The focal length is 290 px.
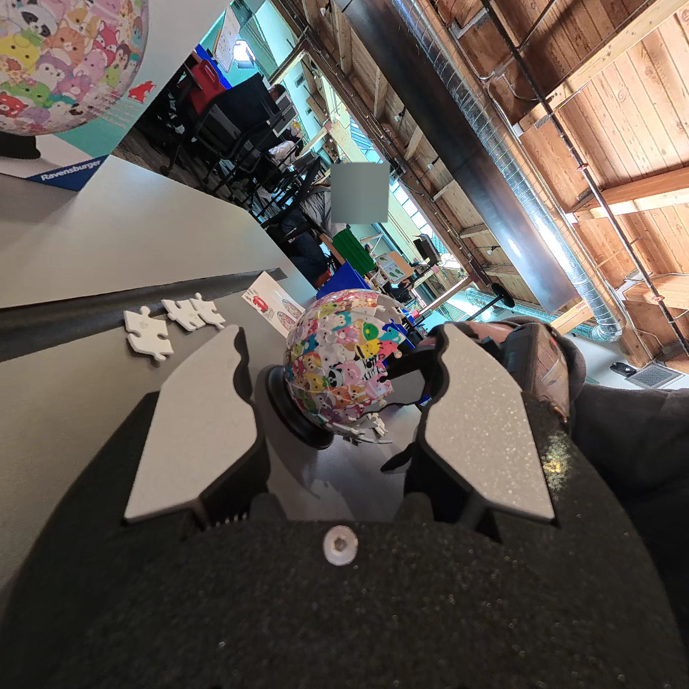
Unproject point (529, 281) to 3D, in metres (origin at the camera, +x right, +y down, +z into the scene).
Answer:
(2.693, -0.915, 4.201)

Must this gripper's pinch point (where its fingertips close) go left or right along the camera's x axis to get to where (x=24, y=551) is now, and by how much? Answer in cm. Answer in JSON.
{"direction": "left", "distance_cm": 9.4}

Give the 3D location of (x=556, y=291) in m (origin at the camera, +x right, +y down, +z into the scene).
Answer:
(3.075, -0.775, 4.201)

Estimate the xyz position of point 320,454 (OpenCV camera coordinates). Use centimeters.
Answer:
(-2.0, 9.4, 24.8)

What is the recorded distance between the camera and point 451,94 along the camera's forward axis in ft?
10.47

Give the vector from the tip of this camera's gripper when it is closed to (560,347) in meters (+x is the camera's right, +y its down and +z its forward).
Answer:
(0.153, 0.012, 0.059)

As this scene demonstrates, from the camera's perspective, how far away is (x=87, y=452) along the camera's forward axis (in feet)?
0.37

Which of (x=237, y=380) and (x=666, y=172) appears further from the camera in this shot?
(x=666, y=172)

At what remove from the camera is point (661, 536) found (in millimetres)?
266

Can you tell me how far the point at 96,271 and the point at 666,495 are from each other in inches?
20.22

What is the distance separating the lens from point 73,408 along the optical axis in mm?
120

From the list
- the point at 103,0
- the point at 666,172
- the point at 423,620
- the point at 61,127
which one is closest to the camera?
the point at 423,620

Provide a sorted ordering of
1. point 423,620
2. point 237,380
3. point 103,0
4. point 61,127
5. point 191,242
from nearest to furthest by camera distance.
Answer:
1. point 423,620
2. point 237,380
3. point 103,0
4. point 61,127
5. point 191,242

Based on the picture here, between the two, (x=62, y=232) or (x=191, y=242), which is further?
(x=191, y=242)

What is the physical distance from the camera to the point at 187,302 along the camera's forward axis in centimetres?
22.9

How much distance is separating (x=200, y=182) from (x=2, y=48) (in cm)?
328.3

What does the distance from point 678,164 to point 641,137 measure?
15.98 inches

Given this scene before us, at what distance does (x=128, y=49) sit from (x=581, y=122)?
4482mm

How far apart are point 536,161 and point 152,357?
4.79 metres

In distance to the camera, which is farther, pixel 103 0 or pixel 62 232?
pixel 62 232

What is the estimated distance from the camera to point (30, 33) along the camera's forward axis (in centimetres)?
12.9

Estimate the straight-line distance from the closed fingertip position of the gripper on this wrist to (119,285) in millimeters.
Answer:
152

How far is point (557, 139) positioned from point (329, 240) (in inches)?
139.70

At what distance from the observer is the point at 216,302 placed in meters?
0.27

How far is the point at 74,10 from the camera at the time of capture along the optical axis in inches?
5.22

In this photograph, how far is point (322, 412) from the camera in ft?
0.70

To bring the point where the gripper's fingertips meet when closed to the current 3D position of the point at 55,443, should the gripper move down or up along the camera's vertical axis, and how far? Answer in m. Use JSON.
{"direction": "down", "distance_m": 0.046}
